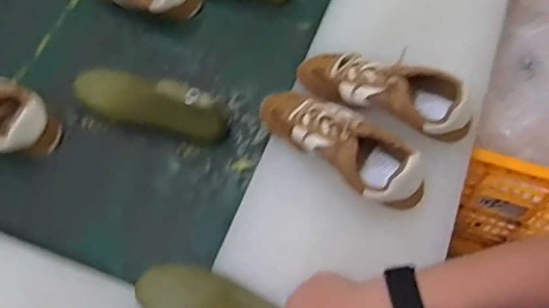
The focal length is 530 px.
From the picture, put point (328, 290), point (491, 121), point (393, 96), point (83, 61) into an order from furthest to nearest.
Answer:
point (491, 121) → point (83, 61) → point (393, 96) → point (328, 290)

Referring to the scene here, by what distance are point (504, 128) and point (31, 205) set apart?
77.8cm

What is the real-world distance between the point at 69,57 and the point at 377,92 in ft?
1.603

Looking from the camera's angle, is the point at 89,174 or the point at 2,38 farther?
the point at 2,38

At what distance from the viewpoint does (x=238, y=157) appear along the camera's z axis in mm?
722

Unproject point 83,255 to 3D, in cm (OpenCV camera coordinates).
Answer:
(-23.4, 12.4, 64.4)

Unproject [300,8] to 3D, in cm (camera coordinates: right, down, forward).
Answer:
(4.1, -22.8, 82.6)

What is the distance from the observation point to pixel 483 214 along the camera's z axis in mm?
928

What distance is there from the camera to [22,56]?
0.827 metres

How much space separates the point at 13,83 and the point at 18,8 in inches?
8.53

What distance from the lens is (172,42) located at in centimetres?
83.3

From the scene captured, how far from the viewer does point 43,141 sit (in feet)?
2.453

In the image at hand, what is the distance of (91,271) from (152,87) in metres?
0.244

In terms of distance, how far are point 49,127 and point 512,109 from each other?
779 mm

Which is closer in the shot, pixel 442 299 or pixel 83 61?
pixel 442 299

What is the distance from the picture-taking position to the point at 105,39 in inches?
32.76

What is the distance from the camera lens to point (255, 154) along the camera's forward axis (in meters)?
0.710

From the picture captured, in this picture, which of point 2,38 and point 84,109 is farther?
point 2,38

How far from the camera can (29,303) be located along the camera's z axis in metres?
0.583

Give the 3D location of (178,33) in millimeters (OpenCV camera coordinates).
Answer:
(-153, -193, 842)

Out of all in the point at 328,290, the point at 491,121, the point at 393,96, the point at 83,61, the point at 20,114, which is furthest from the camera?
the point at 491,121

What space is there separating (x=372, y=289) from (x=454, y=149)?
275 millimetres

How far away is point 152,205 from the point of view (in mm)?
692
